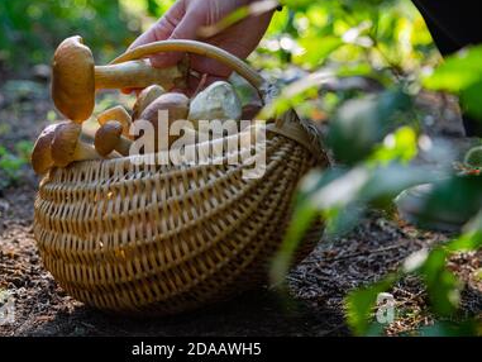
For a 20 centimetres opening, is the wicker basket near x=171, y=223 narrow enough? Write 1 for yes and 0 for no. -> 0
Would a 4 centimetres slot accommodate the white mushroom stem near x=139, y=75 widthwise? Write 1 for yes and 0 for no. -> 1
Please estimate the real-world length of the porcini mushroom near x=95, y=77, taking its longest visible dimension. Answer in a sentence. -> In real life, the porcini mushroom near x=95, y=77 is about 13 centimetres long.
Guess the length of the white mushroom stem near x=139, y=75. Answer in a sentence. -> The estimated length of the white mushroom stem near x=139, y=75 is 9 centimetres.
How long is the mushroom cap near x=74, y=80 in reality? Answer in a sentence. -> The true length of the mushroom cap near x=74, y=80, not its pixel size, is 8 centimetres.
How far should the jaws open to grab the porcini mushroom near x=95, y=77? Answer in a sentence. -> The span of the porcini mushroom near x=95, y=77 from edge to edge is 8 centimetres.
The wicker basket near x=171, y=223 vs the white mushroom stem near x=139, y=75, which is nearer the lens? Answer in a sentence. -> Comparing the wicker basket near x=171, y=223 with the white mushroom stem near x=139, y=75, the nearer to the camera is the wicker basket.
